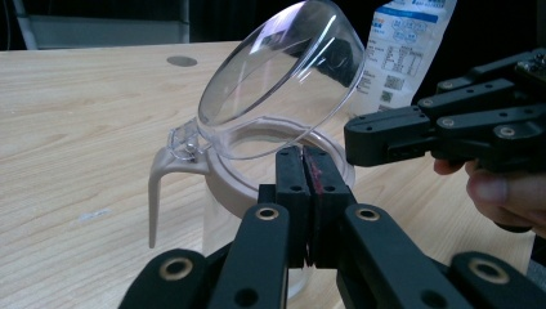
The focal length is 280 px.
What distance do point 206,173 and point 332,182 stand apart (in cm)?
7.0

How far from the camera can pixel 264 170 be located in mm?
136

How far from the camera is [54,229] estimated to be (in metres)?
0.188

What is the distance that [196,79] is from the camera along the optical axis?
0.427 m

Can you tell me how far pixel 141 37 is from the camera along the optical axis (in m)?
1.553

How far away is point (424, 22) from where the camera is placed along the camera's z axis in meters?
0.308

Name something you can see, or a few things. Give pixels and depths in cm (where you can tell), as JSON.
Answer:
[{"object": "beige handle", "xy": [156, 187], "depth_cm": 14.1}, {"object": "clear domed lid", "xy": [283, 71]}]

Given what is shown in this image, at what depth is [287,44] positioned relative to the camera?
9.9cm

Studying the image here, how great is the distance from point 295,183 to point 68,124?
294 mm

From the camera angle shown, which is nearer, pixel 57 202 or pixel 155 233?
pixel 155 233

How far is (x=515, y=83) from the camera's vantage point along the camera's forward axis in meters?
0.148

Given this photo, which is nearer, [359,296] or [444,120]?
[359,296]

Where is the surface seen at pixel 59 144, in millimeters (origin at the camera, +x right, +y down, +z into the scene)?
(-197, -9, 256)

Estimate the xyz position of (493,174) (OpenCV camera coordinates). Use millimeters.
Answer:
(111, 10, 140)

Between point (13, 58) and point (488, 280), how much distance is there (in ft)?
1.704

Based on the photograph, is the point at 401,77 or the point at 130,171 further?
the point at 401,77

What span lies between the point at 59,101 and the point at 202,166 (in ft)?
0.920

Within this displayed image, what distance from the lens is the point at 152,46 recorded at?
0.501 metres
